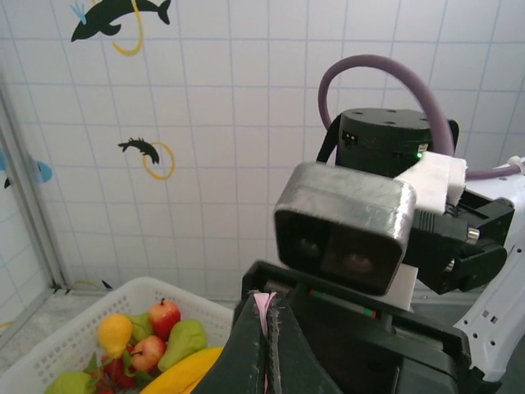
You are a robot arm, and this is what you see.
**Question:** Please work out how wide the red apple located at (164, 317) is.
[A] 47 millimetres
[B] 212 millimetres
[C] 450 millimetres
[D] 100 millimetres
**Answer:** A

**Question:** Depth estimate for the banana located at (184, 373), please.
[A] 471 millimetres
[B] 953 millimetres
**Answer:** A

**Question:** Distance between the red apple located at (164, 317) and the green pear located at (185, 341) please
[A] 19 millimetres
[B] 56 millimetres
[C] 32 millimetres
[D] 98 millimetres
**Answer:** B

